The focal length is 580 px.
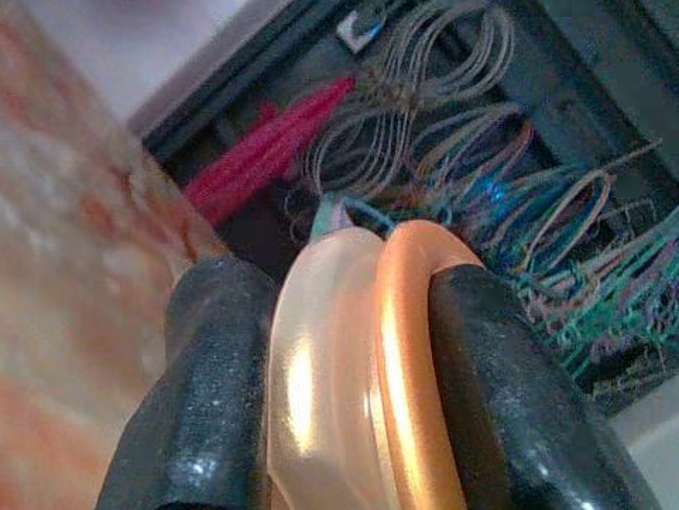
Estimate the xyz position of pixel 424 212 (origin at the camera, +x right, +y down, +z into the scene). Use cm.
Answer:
(11.7, -5.9, 80.4)

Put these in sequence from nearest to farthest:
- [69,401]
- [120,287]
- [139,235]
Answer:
[69,401]
[120,287]
[139,235]

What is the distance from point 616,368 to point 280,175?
0.592m

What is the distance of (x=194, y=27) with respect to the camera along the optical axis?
770mm

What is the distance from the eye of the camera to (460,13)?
2.625ft

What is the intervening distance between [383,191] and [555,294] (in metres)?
0.289

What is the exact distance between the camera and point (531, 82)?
2.710ft

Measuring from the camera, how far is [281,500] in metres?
0.070

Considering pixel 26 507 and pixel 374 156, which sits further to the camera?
pixel 374 156

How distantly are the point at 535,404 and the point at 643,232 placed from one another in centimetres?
89.1

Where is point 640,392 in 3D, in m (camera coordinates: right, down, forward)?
(0.467, 0.214, 0.904)

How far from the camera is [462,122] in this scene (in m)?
0.814

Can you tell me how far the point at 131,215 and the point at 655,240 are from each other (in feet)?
2.400

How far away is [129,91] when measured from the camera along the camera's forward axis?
0.789 metres

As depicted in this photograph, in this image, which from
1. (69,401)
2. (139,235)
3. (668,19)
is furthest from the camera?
(668,19)

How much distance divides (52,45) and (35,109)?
232mm

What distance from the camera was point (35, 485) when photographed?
0.211 metres

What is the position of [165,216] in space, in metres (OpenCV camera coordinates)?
(-0.174, -0.038, 0.561)

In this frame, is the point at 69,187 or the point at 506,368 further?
the point at 69,187

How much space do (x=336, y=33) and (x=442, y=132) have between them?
210 millimetres

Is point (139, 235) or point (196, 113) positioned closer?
point (139, 235)

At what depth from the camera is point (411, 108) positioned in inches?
31.83

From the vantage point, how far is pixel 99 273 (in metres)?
0.372
